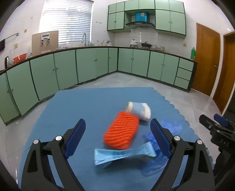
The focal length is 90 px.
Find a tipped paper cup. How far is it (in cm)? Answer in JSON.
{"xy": [139, 110], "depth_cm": 27.1}
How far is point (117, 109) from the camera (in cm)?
33.4
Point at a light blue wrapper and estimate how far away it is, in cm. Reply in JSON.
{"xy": [123, 155], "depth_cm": 14.7}
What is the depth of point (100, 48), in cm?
185.6
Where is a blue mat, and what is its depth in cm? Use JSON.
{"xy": [76, 108], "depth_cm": 32.5}
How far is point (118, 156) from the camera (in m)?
0.142
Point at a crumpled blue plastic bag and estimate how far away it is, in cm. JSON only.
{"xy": [157, 162], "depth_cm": 14.7}
